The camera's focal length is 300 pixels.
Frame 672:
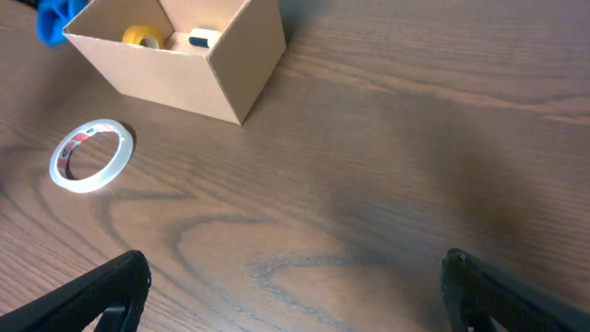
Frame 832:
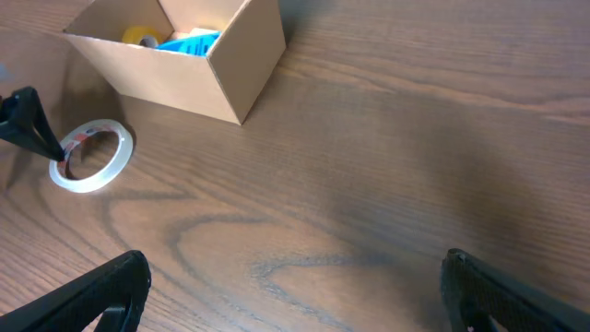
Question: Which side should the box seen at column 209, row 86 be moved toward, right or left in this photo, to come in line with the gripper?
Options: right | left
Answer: right

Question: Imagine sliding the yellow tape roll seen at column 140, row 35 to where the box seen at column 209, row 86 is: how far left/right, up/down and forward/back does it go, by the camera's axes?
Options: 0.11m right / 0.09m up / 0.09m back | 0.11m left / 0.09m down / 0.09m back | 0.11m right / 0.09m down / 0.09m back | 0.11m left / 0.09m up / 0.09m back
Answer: 0.11m right / 0.09m down / 0.09m back

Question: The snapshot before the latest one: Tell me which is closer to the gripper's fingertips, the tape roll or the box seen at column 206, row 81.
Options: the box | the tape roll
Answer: the box

